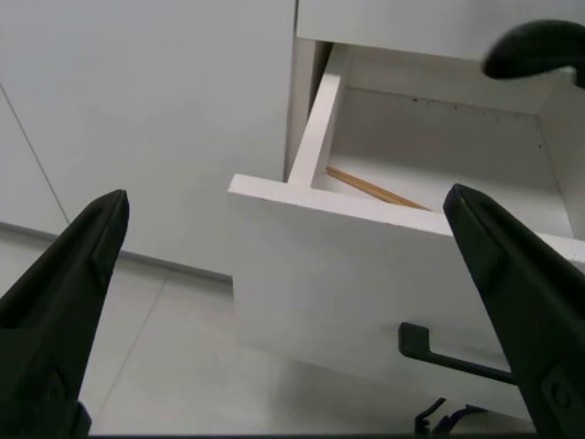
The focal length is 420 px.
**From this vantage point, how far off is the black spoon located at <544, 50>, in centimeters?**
24.2 centimeters

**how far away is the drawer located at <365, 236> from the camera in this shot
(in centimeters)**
27.0 centimeters

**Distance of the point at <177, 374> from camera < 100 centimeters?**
yes

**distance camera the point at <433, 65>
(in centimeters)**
62.3 centimeters

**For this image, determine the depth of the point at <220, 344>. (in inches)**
28.9 inches

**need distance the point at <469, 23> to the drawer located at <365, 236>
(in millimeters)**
235 millimeters

